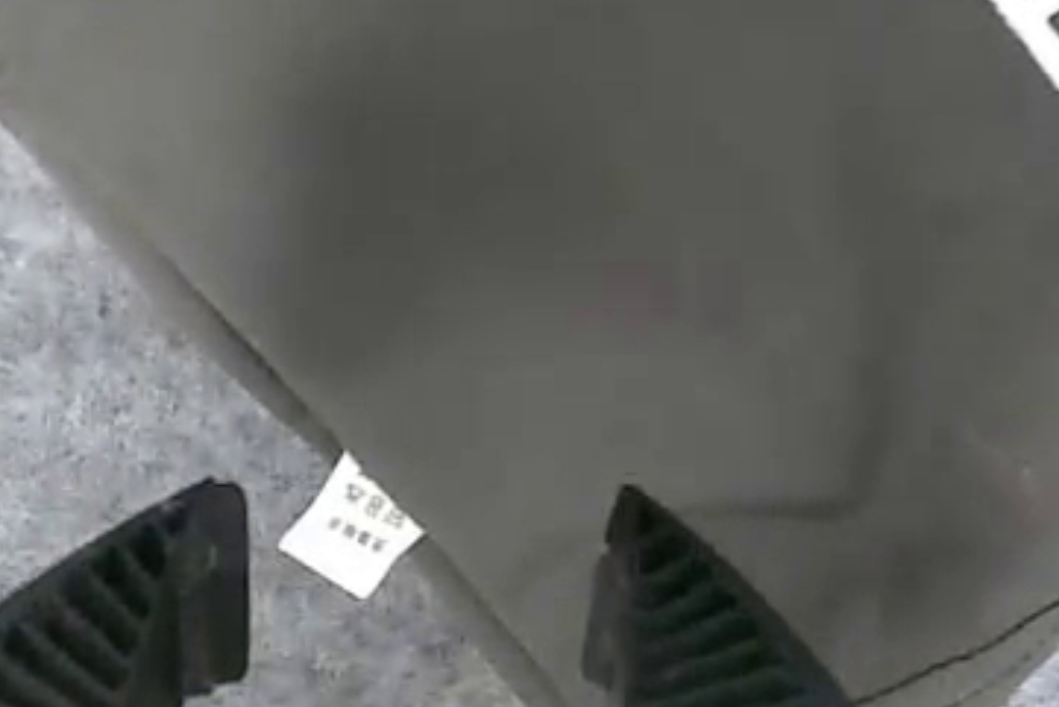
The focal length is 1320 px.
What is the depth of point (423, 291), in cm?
15.0
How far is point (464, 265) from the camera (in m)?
0.150
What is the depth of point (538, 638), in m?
0.167
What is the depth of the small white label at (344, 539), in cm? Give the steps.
Actual size ≈ 1.2 cm
Edge pixels: (319, 570), (383, 493)
Size in the image = √((383 - 319)² + (570 - 493)²) = 100 px
Depth = focal length · actual size / size in the image = 1320 · 1.2 / 100 = 15.8 cm
